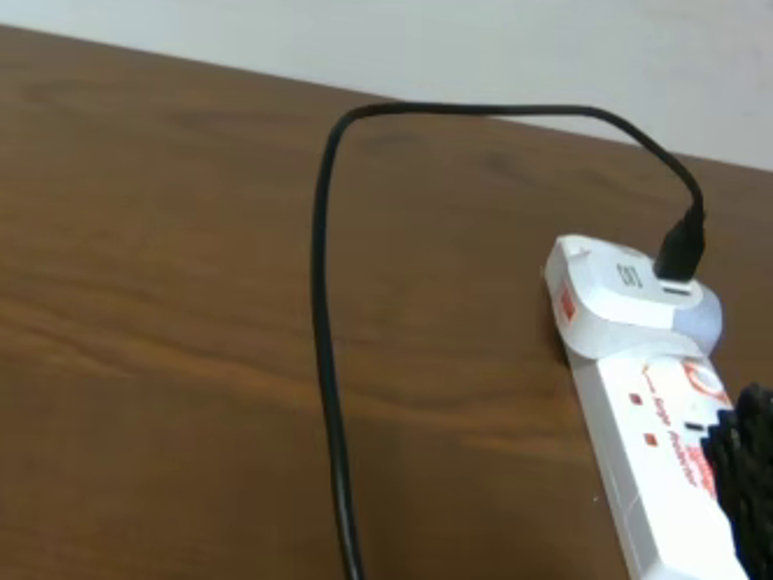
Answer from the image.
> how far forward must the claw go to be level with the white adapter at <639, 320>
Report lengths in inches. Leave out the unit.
8.2
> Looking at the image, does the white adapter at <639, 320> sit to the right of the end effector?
yes
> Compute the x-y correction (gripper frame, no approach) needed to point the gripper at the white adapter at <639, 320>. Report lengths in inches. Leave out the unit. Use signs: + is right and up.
5.4, -4.6
